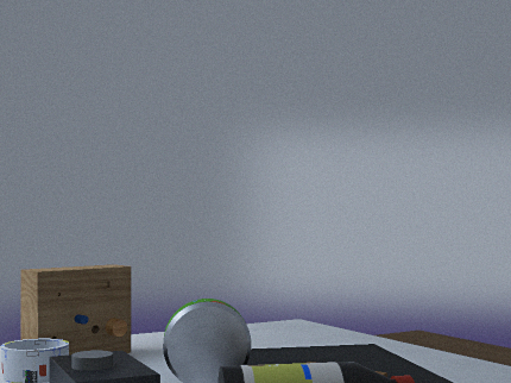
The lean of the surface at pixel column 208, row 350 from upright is 0°.
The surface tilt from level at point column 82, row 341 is 90°.
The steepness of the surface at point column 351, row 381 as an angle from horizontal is 49°.
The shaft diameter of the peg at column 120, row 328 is 2.0 centimetres.
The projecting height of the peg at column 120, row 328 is 1.5 centimetres.
